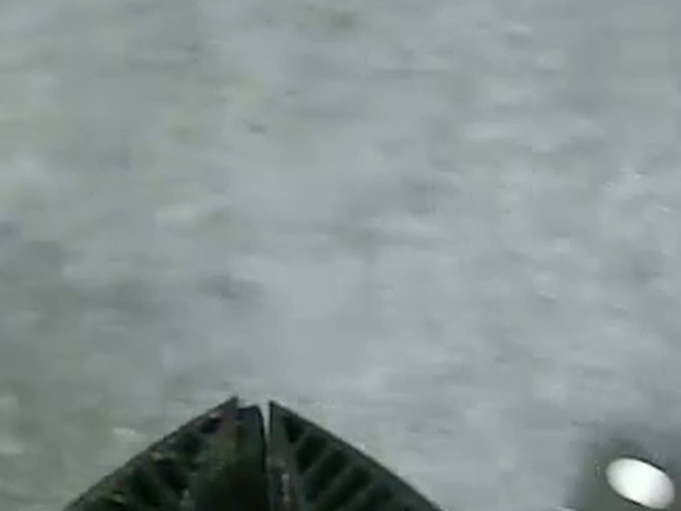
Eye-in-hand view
Operator: What's the distance to pixel [110, 187] from the camera position? Roughly is fine.
Robot: about 237 mm
Operator: What's the distance to pixel [260, 243] from the camera position? Roughly is fine.
Robot: about 238 mm
Operator: What's the distance to pixel [382, 72] from the camera position? Roughly is fine.
Robot: about 233 mm
Operator: What's the distance to pixel [443, 315] from the camera position? Roughly is fine.
Robot: about 240 mm
Operator: What's the distance to pixel [382, 273] from the camera position? Roughly is fine.
Robot: about 239 mm
